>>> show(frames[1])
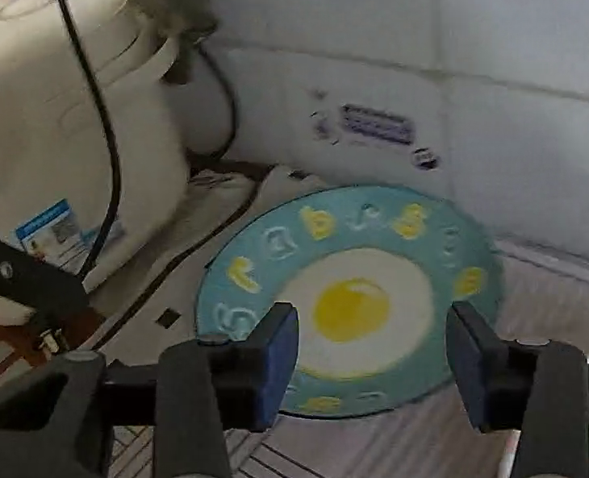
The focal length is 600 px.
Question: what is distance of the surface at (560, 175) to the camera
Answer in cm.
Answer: 36.4 centimeters

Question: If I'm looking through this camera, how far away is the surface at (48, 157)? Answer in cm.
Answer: 37.5 centimeters

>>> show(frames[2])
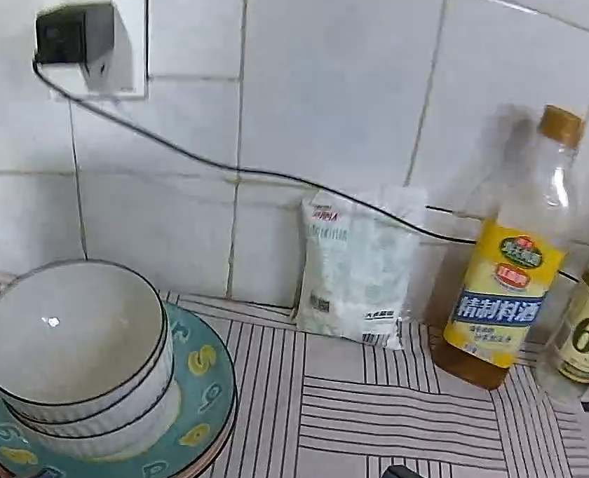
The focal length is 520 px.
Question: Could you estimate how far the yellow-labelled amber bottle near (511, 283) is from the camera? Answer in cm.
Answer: 40.6 centimeters

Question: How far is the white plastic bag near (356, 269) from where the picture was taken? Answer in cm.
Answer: 43.6 centimeters

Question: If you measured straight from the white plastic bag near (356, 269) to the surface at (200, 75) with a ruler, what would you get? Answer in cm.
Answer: 20.6 centimeters

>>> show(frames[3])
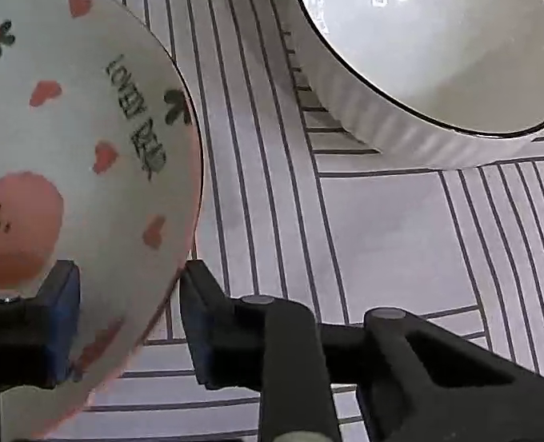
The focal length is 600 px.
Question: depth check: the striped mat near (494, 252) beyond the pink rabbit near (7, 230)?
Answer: yes

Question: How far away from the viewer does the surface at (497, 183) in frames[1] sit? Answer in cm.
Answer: 40.1 centimeters

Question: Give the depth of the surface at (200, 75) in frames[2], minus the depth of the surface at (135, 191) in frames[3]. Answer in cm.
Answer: 24.7 centimeters

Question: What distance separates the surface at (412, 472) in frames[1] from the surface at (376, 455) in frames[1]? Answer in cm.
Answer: 2.3 centimeters

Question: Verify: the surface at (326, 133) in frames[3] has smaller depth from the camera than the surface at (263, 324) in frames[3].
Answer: no

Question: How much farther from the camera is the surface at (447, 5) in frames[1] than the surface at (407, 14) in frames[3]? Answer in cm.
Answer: 8.5 centimeters

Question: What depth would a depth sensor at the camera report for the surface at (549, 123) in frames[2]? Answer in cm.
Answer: 36.5 centimeters

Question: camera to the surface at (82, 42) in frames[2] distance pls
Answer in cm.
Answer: 32.7 centimeters

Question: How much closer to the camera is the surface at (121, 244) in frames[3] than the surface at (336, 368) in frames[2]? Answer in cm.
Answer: 28.9 centimeters

